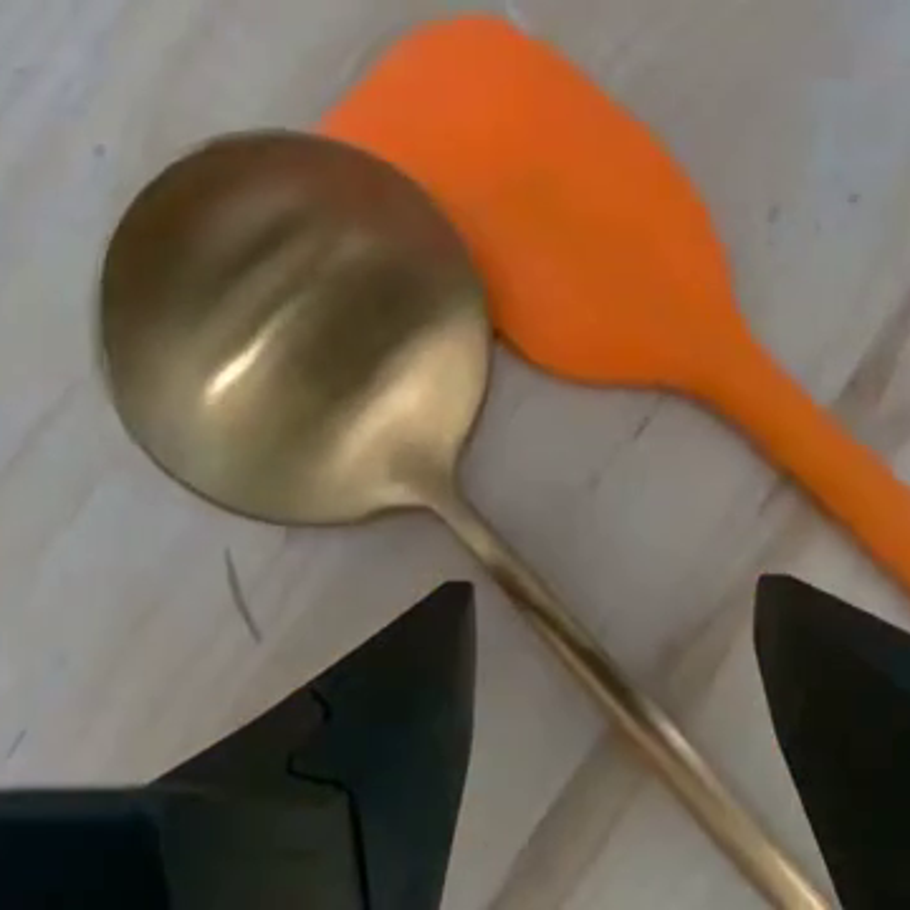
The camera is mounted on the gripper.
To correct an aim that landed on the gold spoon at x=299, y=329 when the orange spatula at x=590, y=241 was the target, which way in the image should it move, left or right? Right.
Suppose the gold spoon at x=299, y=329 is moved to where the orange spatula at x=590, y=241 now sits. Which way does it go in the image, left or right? Right.
